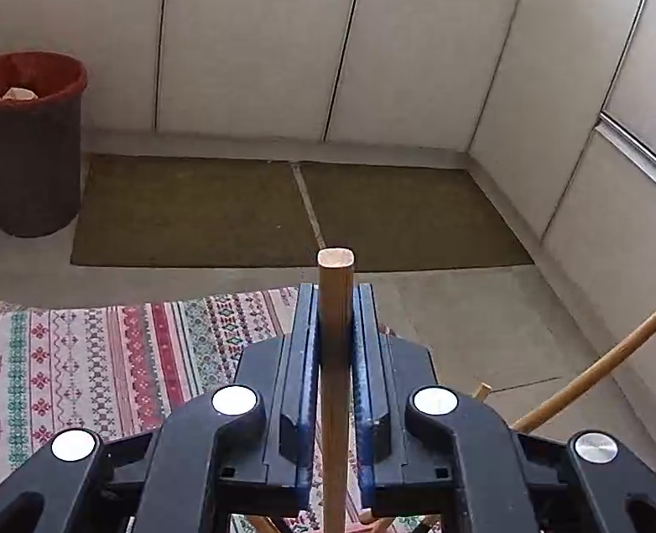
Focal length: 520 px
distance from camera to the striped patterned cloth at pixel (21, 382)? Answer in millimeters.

417mm

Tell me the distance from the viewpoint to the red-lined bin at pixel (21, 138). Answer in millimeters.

756mm

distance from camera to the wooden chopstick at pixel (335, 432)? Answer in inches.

5.0in

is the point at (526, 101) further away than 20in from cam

yes

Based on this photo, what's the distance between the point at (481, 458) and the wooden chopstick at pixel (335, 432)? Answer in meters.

0.066m

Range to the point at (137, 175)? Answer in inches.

43.9in

